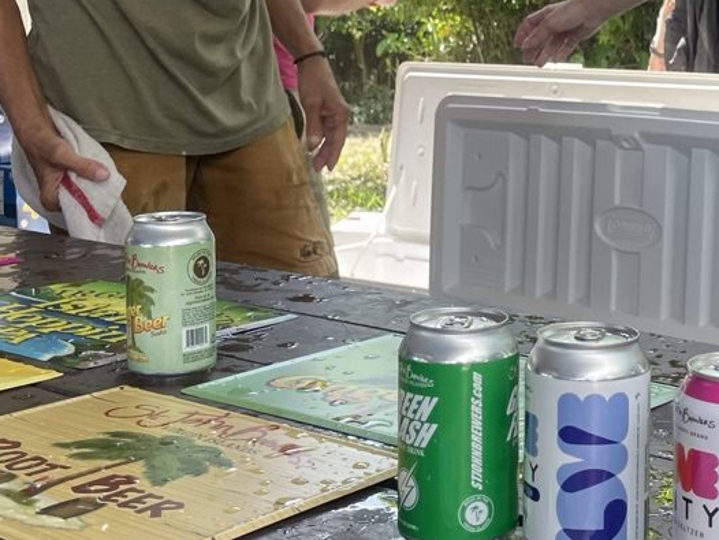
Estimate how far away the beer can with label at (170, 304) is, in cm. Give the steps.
Edge pixels: (171, 211), (170, 377)
Real size ≈ 16.4 cm
Apparent size = √((171 - 170)² + (377 - 211)²) = 166 px
Focal length ≈ 1360 px
Depth = focal length · real size / apparent size = 1360 · 16.4 / 166 = 134.4 cm
